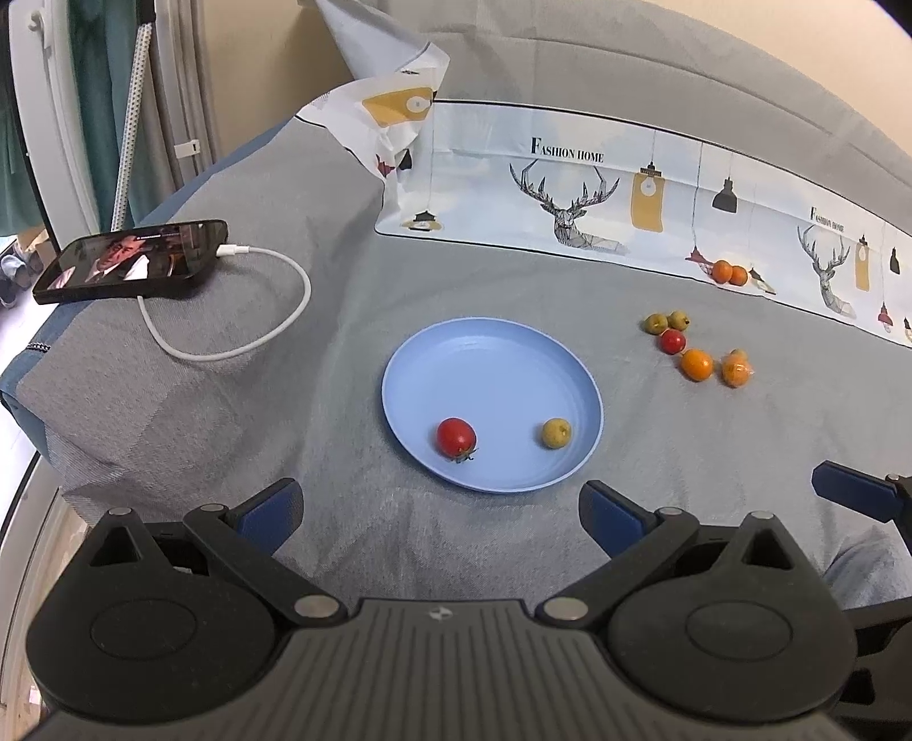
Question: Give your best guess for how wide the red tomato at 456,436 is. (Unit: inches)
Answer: 1.4 inches

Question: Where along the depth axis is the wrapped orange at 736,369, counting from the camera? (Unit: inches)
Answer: 16.3 inches

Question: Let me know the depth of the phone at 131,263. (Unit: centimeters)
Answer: 22.3 centimeters

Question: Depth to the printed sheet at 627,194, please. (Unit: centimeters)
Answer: 63.4 centimeters

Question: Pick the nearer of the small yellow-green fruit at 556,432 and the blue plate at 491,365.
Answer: the small yellow-green fruit

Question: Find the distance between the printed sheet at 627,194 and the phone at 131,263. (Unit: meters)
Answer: 0.711 meters

